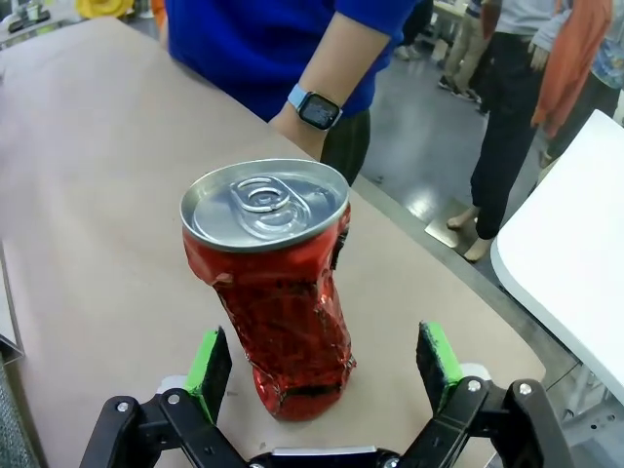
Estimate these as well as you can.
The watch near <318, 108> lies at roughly 35.5 centimetres from the camera.
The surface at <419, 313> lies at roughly 22.5 centimetres from the camera.
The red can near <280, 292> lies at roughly 10.6 centimetres from the camera.
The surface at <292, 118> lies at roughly 37.0 centimetres from the camera.
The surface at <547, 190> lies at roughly 35.2 centimetres from the camera.
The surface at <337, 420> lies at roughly 17.1 centimetres from the camera.
